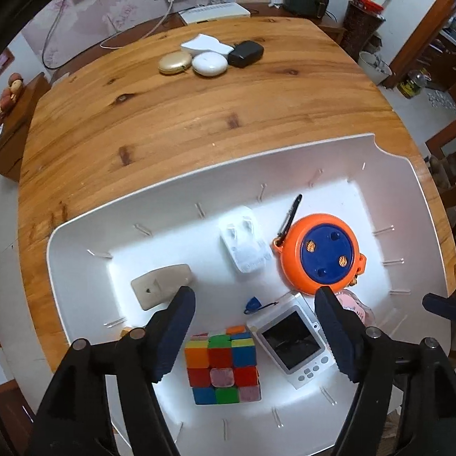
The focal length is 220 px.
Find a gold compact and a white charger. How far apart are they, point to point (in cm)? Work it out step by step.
Gold compact: pixel (175, 62), depth ~ 22.6 cm
White charger: pixel (245, 242), depth ~ 20.8 cm
Gap in the image plane ~ 28.0 cm
Depth gap = 22.6 - 20.8 = 1.8 cm
Distance = sqrt(gap in the image plane**2 + depth gap**2) = sqrt(28.0**2 + 1.8**2) = 28.1 cm
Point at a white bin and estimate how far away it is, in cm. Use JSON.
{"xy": [76, 232], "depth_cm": 12.6}
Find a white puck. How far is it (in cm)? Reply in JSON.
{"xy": [209, 64], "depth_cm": 22.3}
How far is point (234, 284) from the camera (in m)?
0.201
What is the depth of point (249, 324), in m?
0.176
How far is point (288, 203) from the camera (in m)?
0.218
